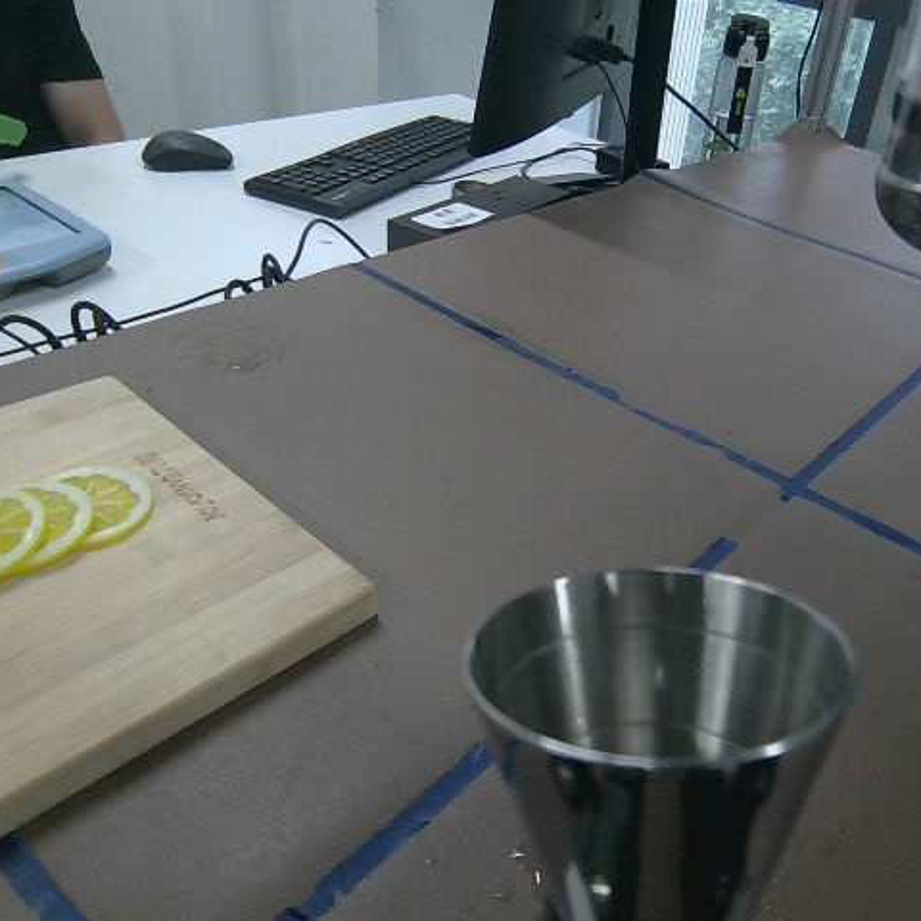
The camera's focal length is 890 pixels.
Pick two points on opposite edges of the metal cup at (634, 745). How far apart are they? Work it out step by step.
Actual size ≈ 3.9 cm
Edge pixels: (492, 745), (827, 745)
Size in the image = 827 - 492 = 335 px
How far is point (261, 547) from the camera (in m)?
0.402
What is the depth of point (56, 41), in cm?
122.9
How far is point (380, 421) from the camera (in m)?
0.533
